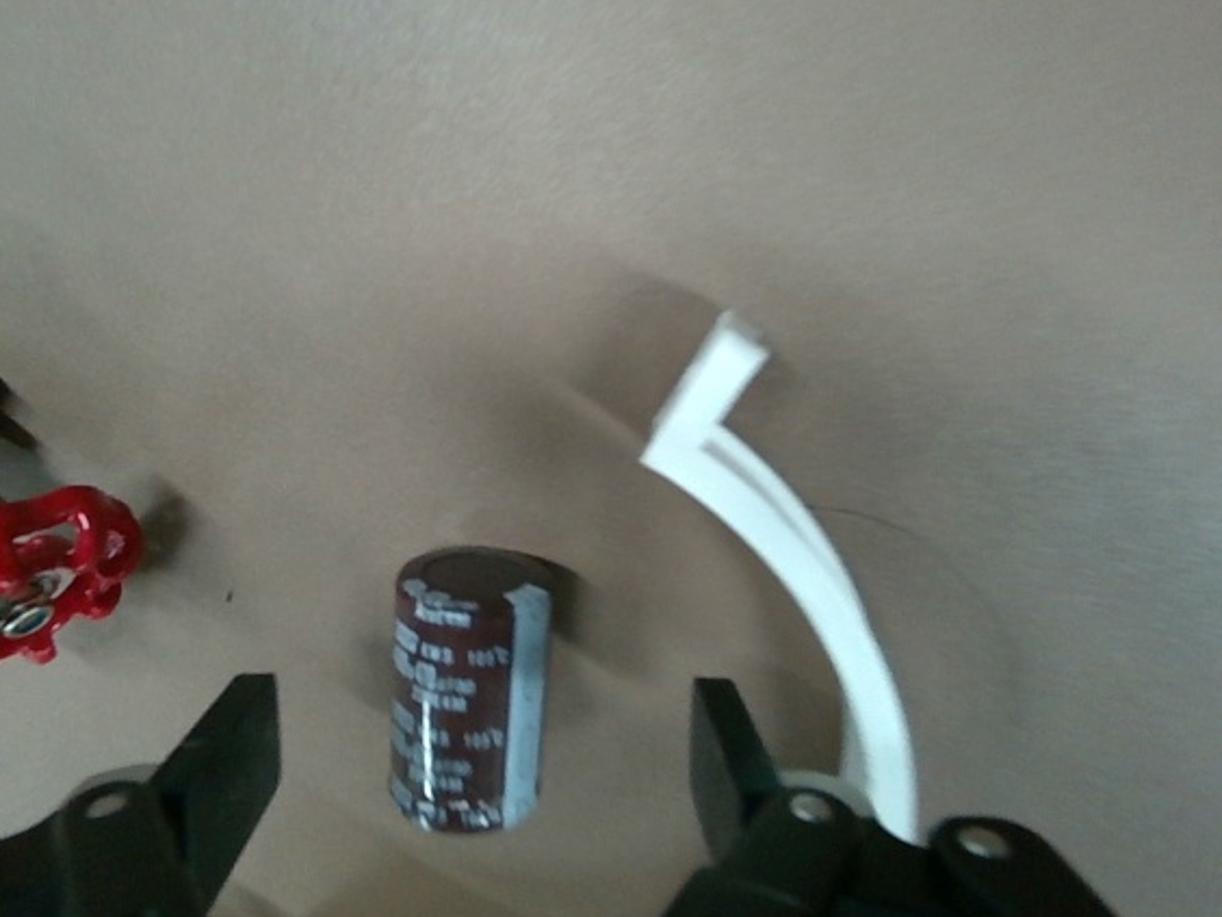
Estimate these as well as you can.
For a two-finger grasp, how wide is the brown cylindrical capacitor @ <464, 692>? Measure in cm. Digits only.

3

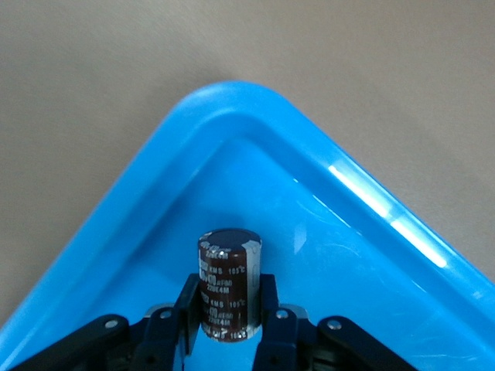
For a two-finger grasp, how wide is the dark brown electrolytic capacitor @ <228, 262>? Measure in cm. Digits only.

3

